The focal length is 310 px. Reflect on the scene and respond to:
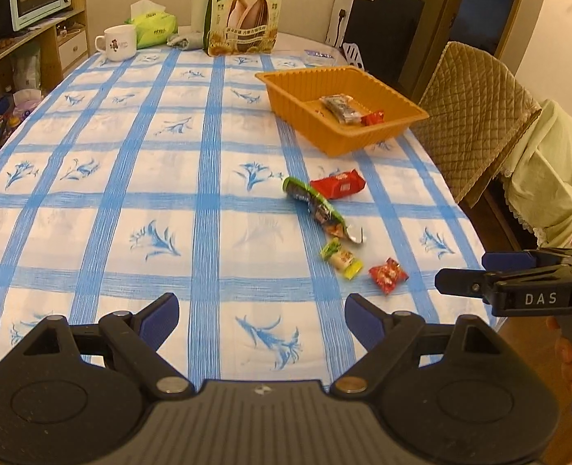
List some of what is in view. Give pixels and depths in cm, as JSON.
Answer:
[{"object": "yellow-green candy", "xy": [342, 258], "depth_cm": 32.9}]

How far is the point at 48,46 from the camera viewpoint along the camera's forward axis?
32.34 inches

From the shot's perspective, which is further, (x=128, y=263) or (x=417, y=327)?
(x=128, y=263)

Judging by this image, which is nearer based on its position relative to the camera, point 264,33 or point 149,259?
point 149,259

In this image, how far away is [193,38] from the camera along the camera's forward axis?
661 millimetres

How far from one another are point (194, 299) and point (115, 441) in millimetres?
244

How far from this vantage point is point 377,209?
41.0 cm

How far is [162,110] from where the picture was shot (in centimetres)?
46.8

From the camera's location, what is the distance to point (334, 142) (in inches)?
16.97

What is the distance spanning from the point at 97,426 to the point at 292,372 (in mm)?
231

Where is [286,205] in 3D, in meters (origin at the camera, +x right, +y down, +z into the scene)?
(0.001, -0.033, 0.378)

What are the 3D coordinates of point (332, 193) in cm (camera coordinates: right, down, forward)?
(5.9, -4.9, 38.6)

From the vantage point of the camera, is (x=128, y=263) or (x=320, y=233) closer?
(x=128, y=263)

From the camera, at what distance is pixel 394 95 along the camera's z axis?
55.9 cm

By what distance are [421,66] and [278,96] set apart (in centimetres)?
278.7

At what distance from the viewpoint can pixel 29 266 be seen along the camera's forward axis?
0.799 ft

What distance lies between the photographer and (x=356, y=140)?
45.1 cm

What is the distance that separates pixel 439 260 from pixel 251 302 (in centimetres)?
25.6
